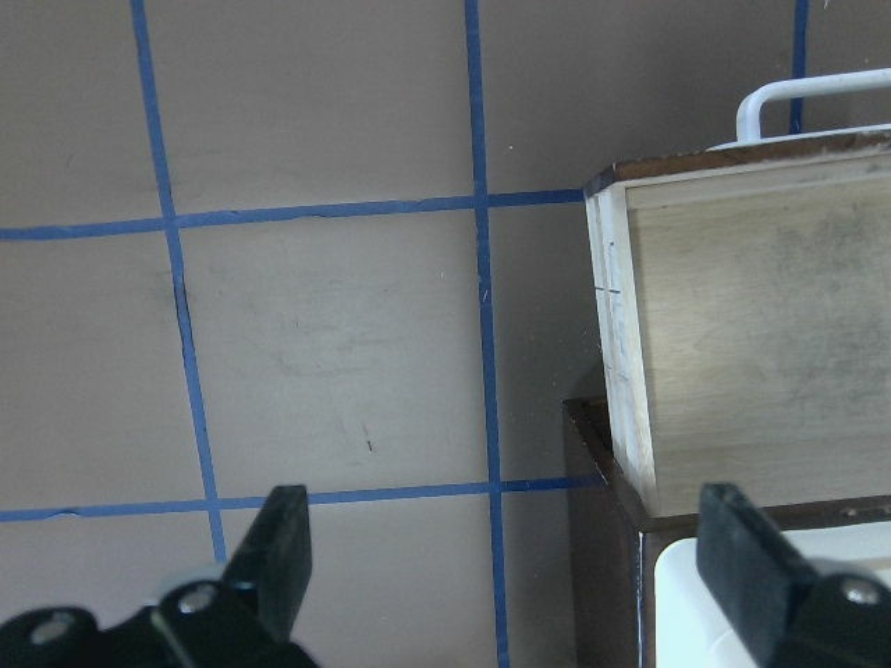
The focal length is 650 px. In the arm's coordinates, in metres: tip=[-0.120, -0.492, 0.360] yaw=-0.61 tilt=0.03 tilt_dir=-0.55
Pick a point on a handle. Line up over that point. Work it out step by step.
Handle: pixel (852, 82)
Where the gripper would land: (469, 288)
Gap right in the picture ≈ 0.206 m
Gap up in the picture ≈ 0.128 m
Picture right, in the arm's axes = (cos(yaw), sin(yaw)) = (cos(-0.61), sin(-0.61)) = (0.820, -0.573)
Picture up, in the arm's axes = (-sin(yaw), cos(yaw)) = (0.573, 0.820)
Move = gap right × picture right + gap up × picture up = 0.206 × (0.820, -0.573) + 0.128 × (0.573, 0.820) = (0.242, -0.013) m
Target = tip + move = (-0.120, -0.492) + (0.242, -0.013) = (0.122, -0.505) m
Distance to move = √(0.242² + (-0.013)²) = 0.242 m
Lined up already (within 0.02 m)? 0.242 ≥ 0.02, so no
